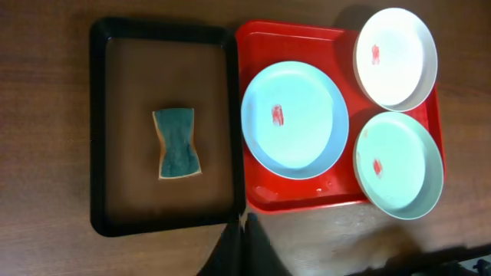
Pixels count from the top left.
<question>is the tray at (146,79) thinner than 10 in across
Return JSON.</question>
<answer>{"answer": true}</answer>
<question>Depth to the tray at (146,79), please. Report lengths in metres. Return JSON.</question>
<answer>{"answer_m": 0.350}</answer>
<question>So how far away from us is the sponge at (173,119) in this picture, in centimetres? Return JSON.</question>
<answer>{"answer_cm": 32.3}</answer>
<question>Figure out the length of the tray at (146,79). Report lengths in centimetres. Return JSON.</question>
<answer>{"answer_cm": 27.9}</answer>
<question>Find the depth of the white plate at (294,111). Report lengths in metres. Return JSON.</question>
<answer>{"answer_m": 0.408}</answer>
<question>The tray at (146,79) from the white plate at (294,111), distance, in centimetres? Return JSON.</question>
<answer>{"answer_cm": 23.0}</answer>
